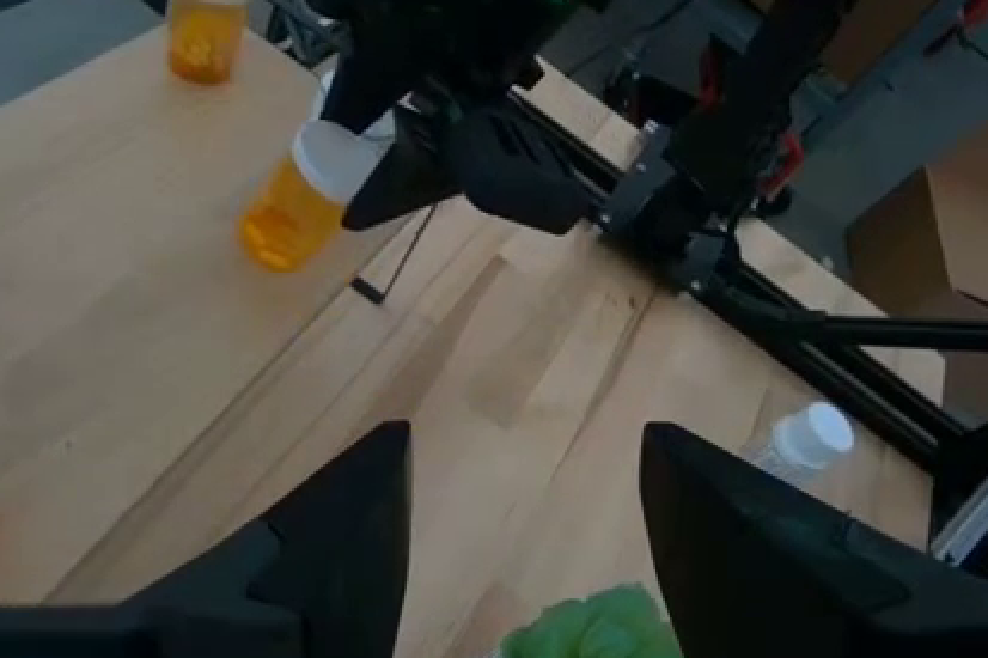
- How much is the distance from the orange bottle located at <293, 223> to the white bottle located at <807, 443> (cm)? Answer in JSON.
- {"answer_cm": 43.4}
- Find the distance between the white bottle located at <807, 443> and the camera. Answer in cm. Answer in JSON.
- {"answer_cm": 59.5}
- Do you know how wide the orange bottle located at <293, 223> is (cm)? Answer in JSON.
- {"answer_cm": 3.7}
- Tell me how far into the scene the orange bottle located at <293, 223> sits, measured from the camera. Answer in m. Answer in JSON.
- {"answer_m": 0.375}
